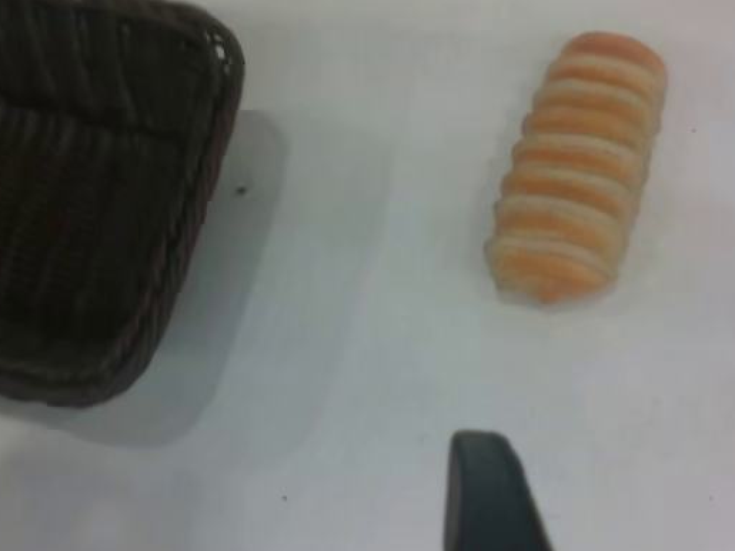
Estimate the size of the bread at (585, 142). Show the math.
True span ≈ 14.2 cm
Opposite edges: (539, 299), (618, 36)
Span in pixels = √((618 - 539)² + (299 - 36)²) = 275 px
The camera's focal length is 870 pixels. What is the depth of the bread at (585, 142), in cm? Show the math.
Depth = focal length × true span / span in pixels = 870 × 14.2 / 275 = 44.9 cm
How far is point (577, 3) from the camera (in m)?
0.499
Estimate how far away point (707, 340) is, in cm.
41.5
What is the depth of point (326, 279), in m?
0.462
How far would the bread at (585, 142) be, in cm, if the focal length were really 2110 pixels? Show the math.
Depth = focal length × true span / span in pixels = 2110 × 14.2 / 275 = 109.0 cm
